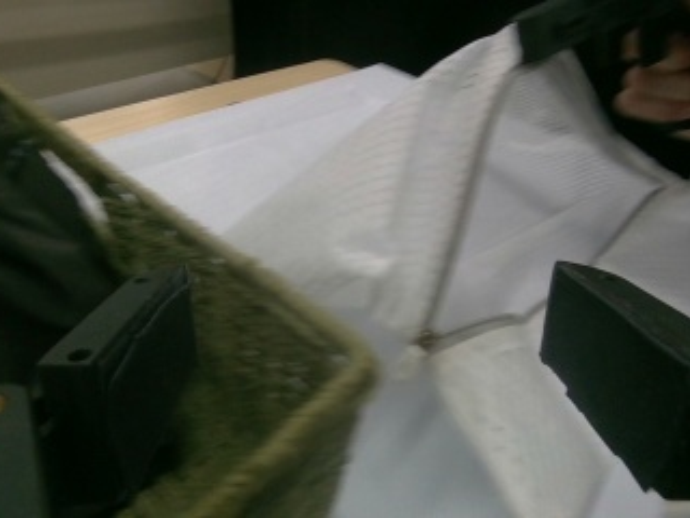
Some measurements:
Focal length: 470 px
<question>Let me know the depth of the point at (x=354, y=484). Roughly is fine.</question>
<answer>9 inches</answer>
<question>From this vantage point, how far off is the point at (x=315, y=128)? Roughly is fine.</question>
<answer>20 inches</answer>
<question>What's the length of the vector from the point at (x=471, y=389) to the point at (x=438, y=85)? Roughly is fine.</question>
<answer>7 inches</answer>
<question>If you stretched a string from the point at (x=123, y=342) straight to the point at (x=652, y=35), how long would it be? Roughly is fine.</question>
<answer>12 inches</answer>
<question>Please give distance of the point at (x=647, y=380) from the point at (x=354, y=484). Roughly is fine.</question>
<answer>7 inches</answer>
